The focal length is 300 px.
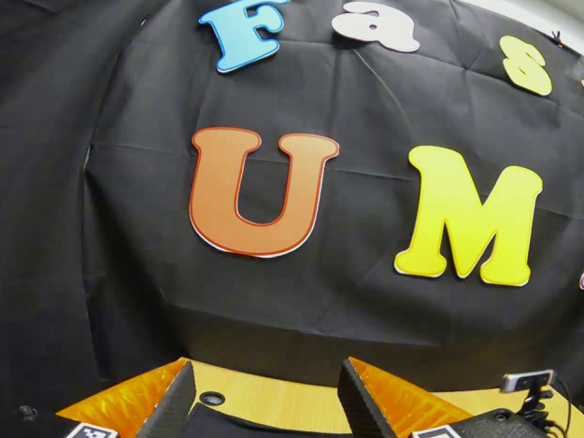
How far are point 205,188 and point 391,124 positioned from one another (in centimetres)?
41.5

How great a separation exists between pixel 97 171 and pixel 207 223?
31.5 cm

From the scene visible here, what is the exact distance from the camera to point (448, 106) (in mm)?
555

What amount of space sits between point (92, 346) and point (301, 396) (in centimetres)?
51.2

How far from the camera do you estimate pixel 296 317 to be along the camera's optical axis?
0.55 metres

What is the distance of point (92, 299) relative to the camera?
1.832ft

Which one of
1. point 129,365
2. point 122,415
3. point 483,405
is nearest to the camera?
point 122,415

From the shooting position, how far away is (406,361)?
1.750 ft

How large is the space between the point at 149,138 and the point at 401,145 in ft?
1.78

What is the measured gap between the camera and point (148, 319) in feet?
1.97

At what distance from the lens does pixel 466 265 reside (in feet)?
1.69

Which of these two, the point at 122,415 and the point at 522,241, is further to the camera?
the point at 522,241

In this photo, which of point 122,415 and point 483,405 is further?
point 483,405

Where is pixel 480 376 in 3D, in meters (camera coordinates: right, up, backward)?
(0.468, -0.417, -0.512)

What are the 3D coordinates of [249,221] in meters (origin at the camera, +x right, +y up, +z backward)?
(-0.082, -0.006, -0.571)

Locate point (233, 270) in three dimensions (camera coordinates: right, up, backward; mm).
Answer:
(-116, -114, -565)

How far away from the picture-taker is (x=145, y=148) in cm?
59.1

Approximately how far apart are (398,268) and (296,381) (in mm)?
361

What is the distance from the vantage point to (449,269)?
0.52 metres

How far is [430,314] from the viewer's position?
518 millimetres

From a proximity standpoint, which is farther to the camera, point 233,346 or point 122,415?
point 233,346

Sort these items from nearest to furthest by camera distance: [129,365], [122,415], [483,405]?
[122,415]
[483,405]
[129,365]

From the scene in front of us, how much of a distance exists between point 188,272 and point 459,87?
0.78 metres
